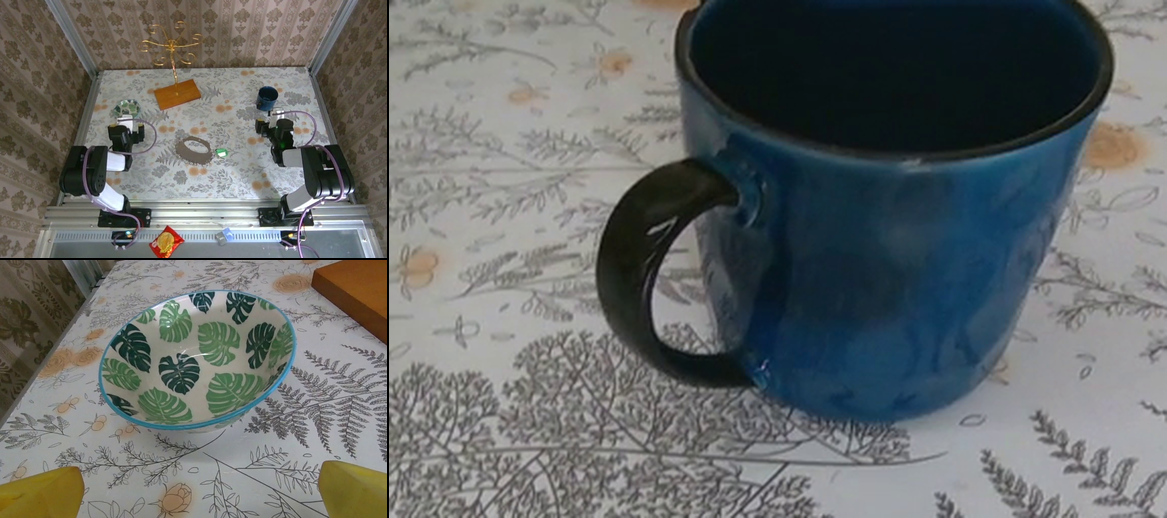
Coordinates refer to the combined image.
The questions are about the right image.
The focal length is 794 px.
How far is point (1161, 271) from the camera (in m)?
0.24
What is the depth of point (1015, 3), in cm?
17.8
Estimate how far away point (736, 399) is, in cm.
21.1
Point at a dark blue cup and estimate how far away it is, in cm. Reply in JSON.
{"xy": [892, 167], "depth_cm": 13.5}
